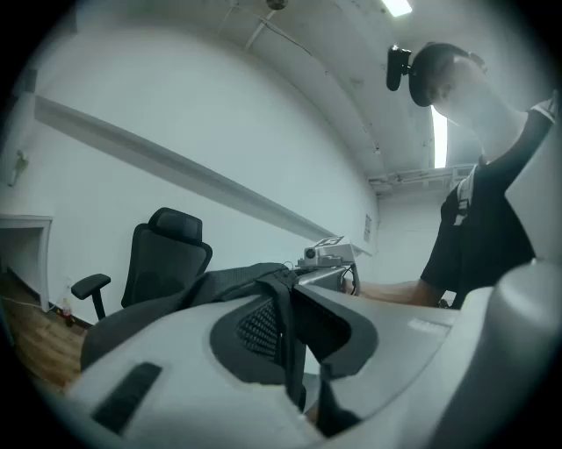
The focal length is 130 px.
Prompt: does the surface at (174, 266) sit further than 0.34 metres away from the lens
Response: Yes

Prompt: Tell me the distance from the viewpoint to the chair seen at (162, 255). I need it in m. Tell me briefly.
Response: About 0.67 metres from the camera.

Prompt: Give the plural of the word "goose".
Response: geese

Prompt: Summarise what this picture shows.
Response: A fisheye view of a white-walled room shows a person in a dark top with a device on their head leaning over a pale object with dark straps, with a black office chair on the left.

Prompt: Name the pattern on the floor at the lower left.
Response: brown wood grain

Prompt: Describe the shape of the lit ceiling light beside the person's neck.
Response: It is a long, narrow strip.

